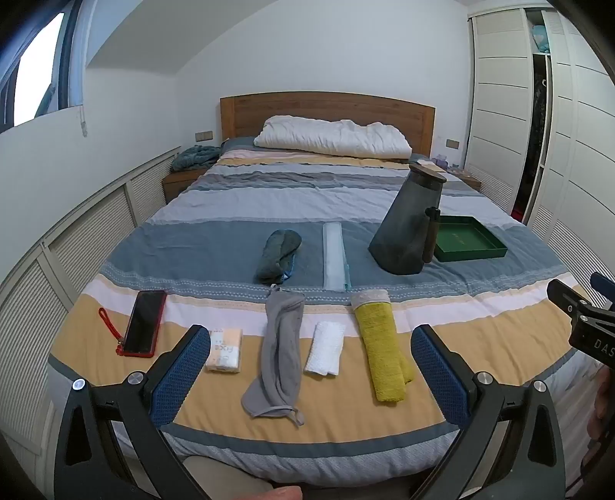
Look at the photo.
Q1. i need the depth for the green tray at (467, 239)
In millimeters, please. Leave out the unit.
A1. 624

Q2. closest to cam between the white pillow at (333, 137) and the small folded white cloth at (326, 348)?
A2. small folded white cloth

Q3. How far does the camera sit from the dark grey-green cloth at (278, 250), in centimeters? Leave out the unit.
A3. 47.3

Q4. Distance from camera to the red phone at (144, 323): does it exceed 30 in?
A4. No

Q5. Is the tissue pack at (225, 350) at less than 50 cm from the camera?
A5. Yes

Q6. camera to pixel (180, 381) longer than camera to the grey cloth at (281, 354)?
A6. No

